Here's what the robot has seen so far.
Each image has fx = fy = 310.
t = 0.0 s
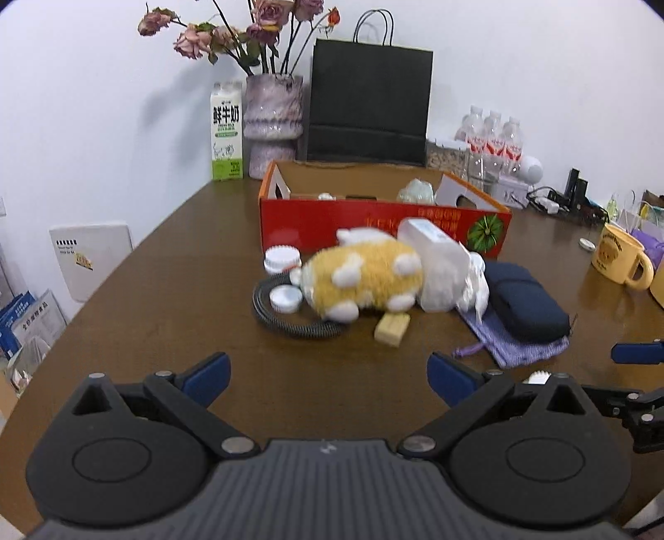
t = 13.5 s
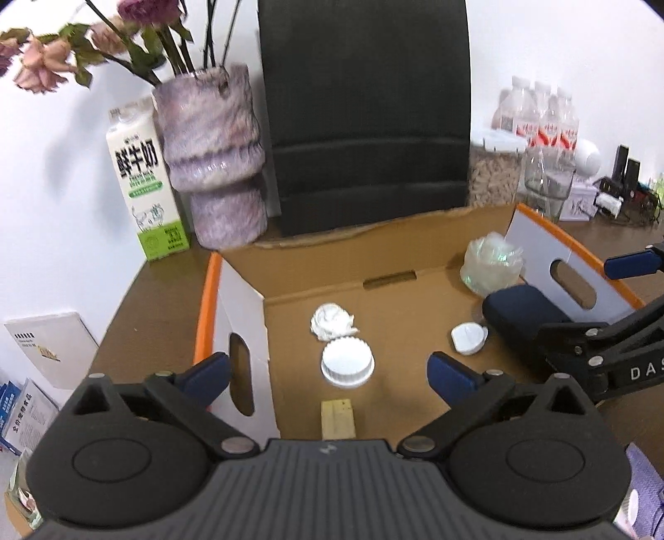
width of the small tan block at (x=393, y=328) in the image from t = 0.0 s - 2.4 centimetres.
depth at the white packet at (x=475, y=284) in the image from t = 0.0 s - 26.4 centimetres.
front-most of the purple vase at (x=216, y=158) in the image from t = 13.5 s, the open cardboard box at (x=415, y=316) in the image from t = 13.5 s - The open cardboard box.
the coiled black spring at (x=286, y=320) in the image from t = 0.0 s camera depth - 26.9 centimetres.
